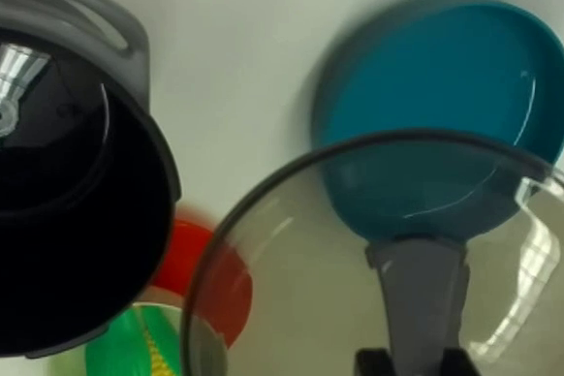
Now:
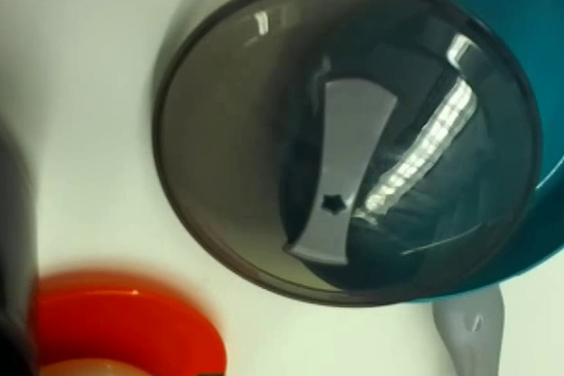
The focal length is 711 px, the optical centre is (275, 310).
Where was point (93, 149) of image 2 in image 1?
[182, 103]
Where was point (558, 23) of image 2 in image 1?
[509, 39]
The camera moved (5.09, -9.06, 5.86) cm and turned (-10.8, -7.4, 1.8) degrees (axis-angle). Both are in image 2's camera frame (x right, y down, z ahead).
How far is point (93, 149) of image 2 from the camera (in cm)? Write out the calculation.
In image 1: (182, 103)
Lens distortion: small
With the camera's turn undone = (182, 103) rotated by (10.8, 7.4, -1.8) degrees = (262, -48)
Shift in y = -48 - 149 = -197 px
Pixels from centre = -48 - 310 = -358 px
Depth = (focal length * move down - pixels from centre * move ahead) / shift = (711 * (-9.06) - (-358) * 5.86) / (-197) = (-6441.66 - (-2097.88)) / (-197) = -4343.78 / (-197) = 22.0 cm
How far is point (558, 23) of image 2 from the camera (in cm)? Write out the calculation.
In image 1: (509, 39)
Lens distortion: small
With the camera's turn undone = (509, 39) rotated by (10.8, 7.4, -1.8) degrees = (634, -160)
Shift in y = -160 - 23 = -183 px
Pixels from centre = -160 - 310 = -470 px
Depth = (focal length * move down - pixels from centre * move ahead) / shift = (711 * (-9.06) - (-470) * 5.86) / (-183) = (-6441.66 - (-2754.2)) / (-183) = -3687.46 / (-183) = 20.2 cm
